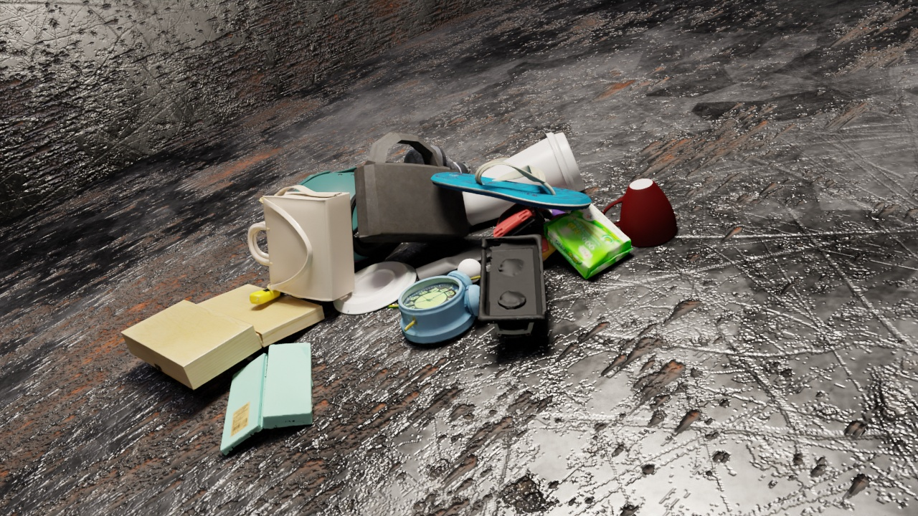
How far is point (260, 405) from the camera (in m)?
0.934
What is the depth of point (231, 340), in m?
1.092
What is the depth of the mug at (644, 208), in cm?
104.3
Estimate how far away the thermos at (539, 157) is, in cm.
123.8
